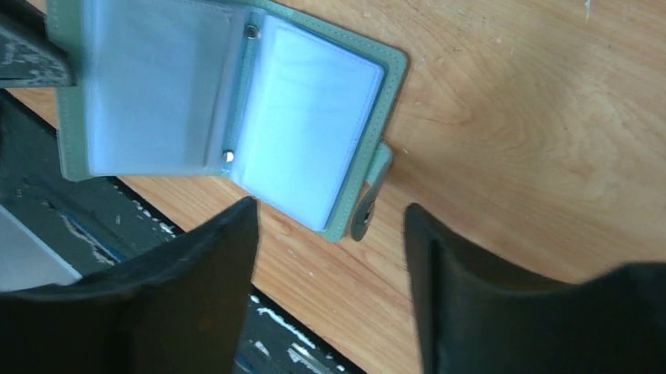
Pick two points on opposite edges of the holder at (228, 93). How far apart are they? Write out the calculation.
Real size ≈ 13.2 cm
Opposite edges: (79, 69), (380, 139)
Apparent size = √((380 − 79)² + (139 − 69)²) = 309 px
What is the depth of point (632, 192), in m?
0.15
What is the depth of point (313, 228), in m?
0.20
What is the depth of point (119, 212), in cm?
29.2
